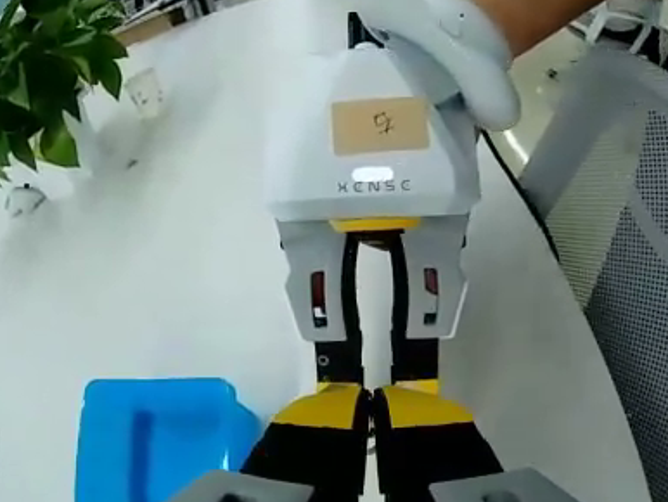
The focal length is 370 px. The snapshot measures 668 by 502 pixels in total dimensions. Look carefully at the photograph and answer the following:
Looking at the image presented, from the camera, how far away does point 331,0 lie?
3.158 feet

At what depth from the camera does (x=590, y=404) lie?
180mm

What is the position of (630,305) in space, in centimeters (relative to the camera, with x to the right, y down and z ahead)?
(23.9, 5.1, 22.5)

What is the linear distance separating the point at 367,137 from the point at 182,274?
0.934ft

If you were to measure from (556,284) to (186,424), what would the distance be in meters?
0.29

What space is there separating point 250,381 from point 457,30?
243 millimetres

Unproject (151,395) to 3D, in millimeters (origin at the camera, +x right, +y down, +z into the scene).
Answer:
(-122, 97, 208)

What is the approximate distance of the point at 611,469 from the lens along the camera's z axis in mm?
148

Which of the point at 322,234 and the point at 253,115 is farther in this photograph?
the point at 253,115

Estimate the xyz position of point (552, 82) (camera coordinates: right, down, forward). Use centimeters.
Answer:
(132.2, -101.8, 176.8)

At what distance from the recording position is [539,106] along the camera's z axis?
1632mm

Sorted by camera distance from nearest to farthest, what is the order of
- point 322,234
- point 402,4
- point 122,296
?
1. point 402,4
2. point 322,234
3. point 122,296

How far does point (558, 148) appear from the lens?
0.27 m

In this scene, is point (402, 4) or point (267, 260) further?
point (267, 260)

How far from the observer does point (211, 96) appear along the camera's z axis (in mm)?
590

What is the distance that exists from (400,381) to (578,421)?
12.9cm

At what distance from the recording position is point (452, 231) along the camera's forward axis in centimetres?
15.3

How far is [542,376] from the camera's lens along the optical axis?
0.666 ft

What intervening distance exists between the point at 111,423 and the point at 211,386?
0.341ft

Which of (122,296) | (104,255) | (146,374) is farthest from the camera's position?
(104,255)

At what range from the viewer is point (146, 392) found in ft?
0.67

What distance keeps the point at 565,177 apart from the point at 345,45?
525mm
